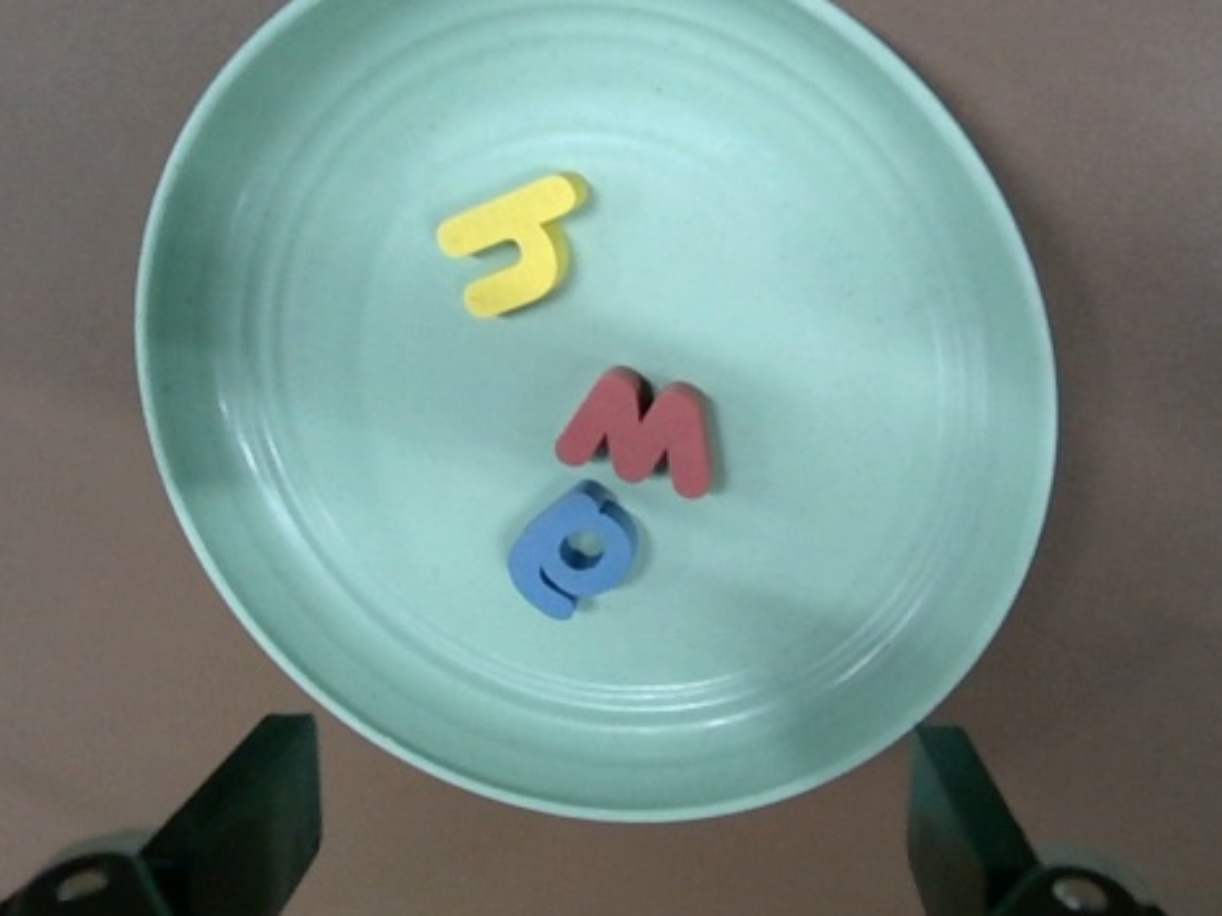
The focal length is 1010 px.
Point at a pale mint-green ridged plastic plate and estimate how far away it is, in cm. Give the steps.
Position in the image: (795, 240)
Edge pixels: (258, 31), (933, 707)
Span in pixels = √((933 - 258)² + (707 - 31)²) = 955 px
True span ≈ 19.6 cm
Distance from the camera = focal length × true span / span in pixels = 1010 × 19.6 / 955 = 20.7 cm
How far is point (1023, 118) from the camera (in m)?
0.202
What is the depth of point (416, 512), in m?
0.253
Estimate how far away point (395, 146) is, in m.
0.223
